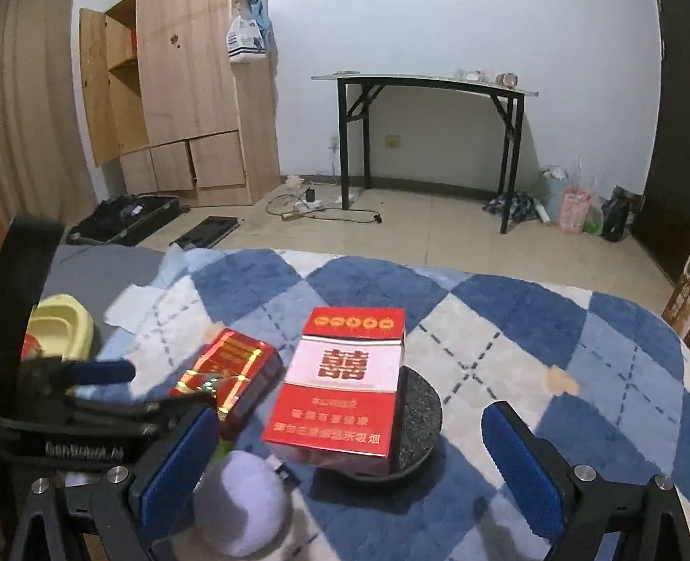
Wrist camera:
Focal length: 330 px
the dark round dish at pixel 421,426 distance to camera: 0.161 metres
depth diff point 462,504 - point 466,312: -0.132 metres
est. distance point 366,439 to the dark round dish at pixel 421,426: 0.043 metres
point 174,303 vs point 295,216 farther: point 295,216
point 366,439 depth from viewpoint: 0.133 metres
